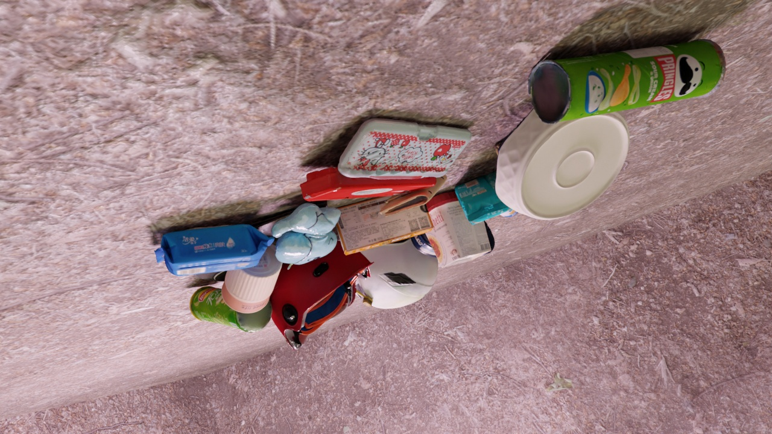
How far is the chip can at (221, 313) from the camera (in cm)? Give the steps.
Opposite edges: (190, 298), (270, 318)
Actual size across the line of sight ≈ 15.6 cm
Size in the image = sqrt((270 - 190)^2 + (318 - 298)^2) = 82 px
Focal length ≈ 550 px
Depth = focal length * actual size / size in the image = 550 * 15.6 / 82 = 104.6 cm
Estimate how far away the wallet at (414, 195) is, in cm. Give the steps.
Opposite edges: (378, 212), (442, 186)
Actual size across the line of sight ≈ 10.5 cm
Size in the image = sqrt((442 - 378)^2 + (212 - 186)^2) = 69 px
Depth = focal length * actual size / size in the image = 550 * 10.5 / 69 = 83.7 cm
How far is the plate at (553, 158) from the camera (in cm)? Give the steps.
Opposite edges: (496, 162), (624, 162)
Actual size across the line of sight ≈ 17.8 cm
Size in the image = 624 - 496 = 128 px
Depth = focal length * actual size / size in the image = 550 * 17.8 / 128 = 76.5 cm
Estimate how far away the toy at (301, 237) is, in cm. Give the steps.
Opposite edges: (272, 234), (336, 234)
Actual size across the line of sight ≈ 9.9 cm
Size in the image = 336 - 272 = 64 px
Depth = focal length * actual size / size in the image = 550 * 9.9 / 64 = 85.1 cm
